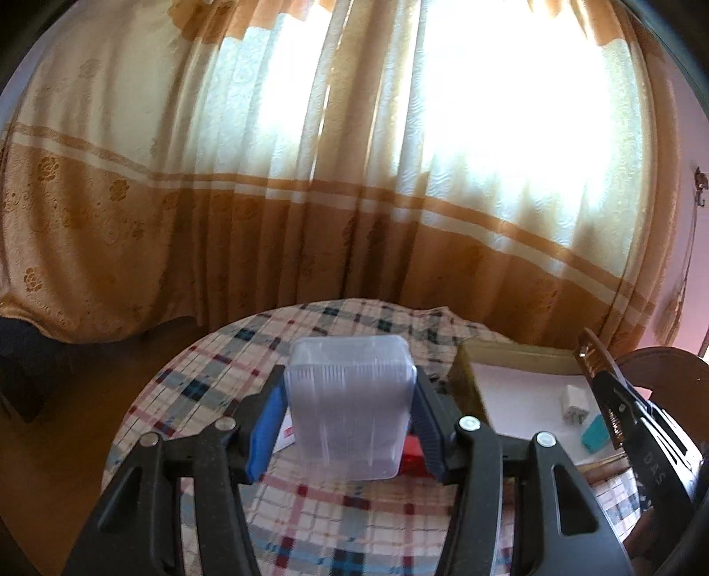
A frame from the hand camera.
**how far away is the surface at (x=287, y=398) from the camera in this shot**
104 mm.

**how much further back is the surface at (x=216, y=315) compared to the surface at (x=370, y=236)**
430 mm.

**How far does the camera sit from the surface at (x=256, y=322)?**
343 mm.

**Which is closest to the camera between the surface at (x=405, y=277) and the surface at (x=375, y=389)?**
The surface at (x=375, y=389).

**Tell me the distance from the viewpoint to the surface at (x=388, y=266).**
654 mm.

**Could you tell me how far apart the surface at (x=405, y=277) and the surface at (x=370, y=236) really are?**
139 mm.

